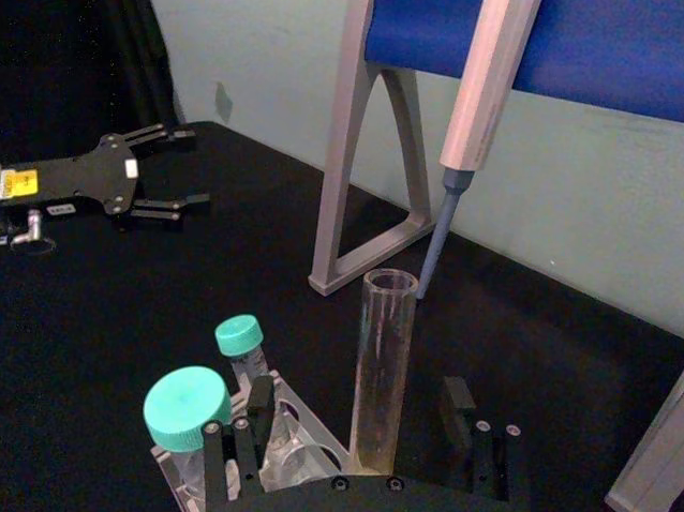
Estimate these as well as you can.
Query: Which is farther out, the surface at column 640, row 357 or the surface at column 623, row 477?
Result: the surface at column 640, row 357
Query: Guess how far the surface at column 406, row 111 is from the lens. Give it in inches.
Result: approximately 14.7 inches
Query: Give the 3D distance separating the surface at column 657, row 25 and the surface at column 640, row 357. Give it in inches.
Result: approximately 9.8 inches
Query: Order the surface at column 580, row 441 and the surface at column 105, row 183 by distance to the camera: which is closest?
Result: the surface at column 580, row 441
Query: Where along the depth axis is the surface at column 657, row 25, counting from the camera? Give it in inches.
Result: approximately 7.3 inches
Query: Give an estimate of the distance between the surface at column 623, row 477 and the surface at column 624, row 449. Give it in inches.
Result: approximately 1.5 inches
Query: Please tell me the depth of the surface at column 624, row 449 as seen from the camera. Give it in inches.
Result: approximately 10.7 inches
Query: Could you work out the distance between the surface at column 406, row 111 and the surface at column 105, row 183? Give it in inches.
Result: approximately 10.1 inches
